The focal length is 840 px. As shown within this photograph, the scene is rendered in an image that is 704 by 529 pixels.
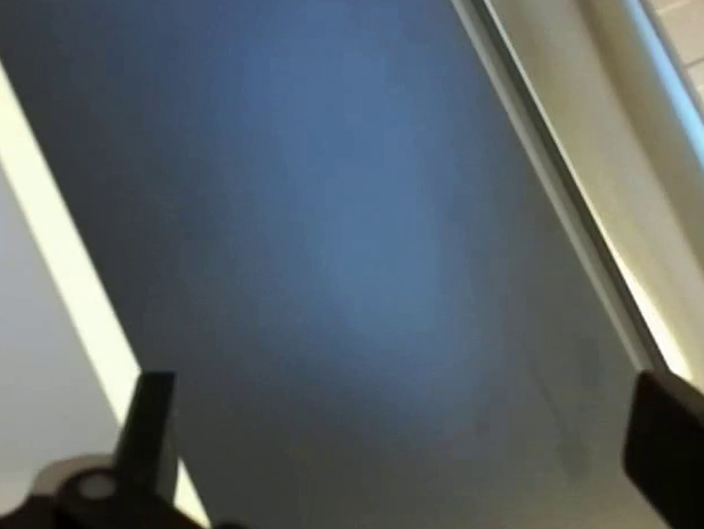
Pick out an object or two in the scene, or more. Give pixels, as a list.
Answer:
- glossy dark grey panel (301,178)

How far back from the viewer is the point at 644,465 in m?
0.163

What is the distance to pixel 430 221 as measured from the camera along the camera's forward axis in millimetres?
393

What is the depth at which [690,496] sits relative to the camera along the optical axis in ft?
0.479

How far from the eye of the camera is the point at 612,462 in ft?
1.317
